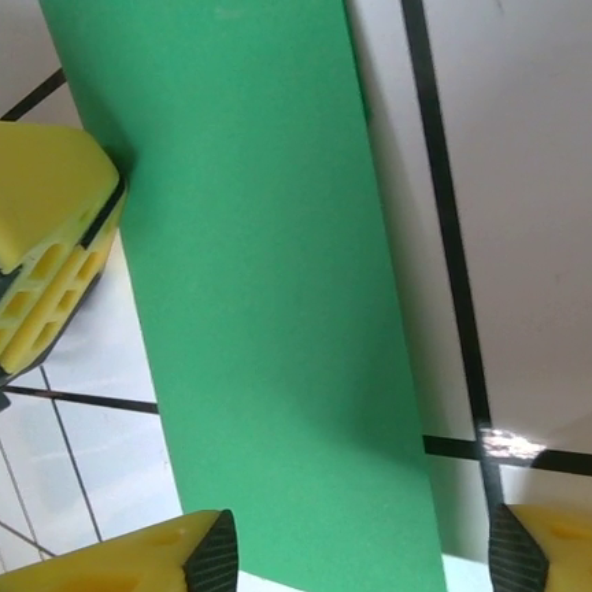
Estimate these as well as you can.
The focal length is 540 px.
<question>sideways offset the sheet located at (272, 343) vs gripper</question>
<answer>2.1 centimeters left</answer>
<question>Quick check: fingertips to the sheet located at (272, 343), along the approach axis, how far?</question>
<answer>4.4 centimeters</answer>
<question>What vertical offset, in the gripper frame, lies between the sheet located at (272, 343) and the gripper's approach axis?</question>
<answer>1.5 centimeters up</answer>
